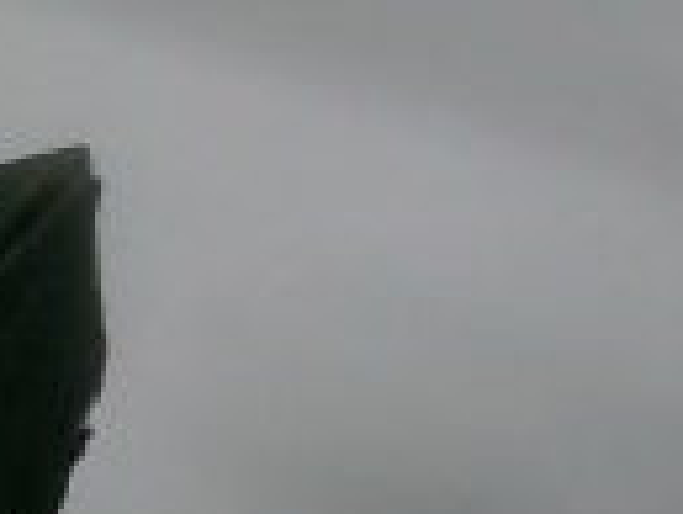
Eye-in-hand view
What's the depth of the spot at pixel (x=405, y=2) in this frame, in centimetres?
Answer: 23.4 cm.
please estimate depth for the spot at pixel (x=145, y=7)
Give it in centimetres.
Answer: Depth: 25.7 cm.
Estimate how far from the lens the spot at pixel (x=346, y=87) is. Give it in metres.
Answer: Estimated at 0.223 m.
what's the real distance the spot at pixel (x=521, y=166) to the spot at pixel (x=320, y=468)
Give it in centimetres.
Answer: Just about 6.3 cm.
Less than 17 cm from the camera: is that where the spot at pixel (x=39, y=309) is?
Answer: Yes
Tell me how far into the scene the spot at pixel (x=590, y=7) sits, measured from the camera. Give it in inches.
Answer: Depth: 8.6 in.
